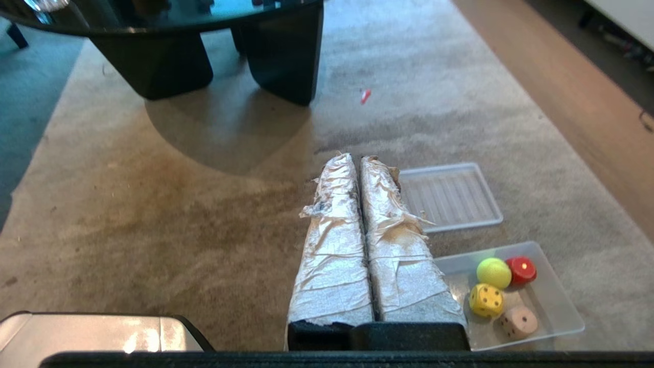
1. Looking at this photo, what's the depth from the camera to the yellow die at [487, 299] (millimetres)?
645 mm
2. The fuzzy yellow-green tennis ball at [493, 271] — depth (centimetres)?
67.2 cm
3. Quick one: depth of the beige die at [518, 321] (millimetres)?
624 mm
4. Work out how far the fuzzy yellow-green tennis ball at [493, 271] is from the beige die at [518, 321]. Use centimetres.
9.9 cm
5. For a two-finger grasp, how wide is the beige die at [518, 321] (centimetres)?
6.3 cm
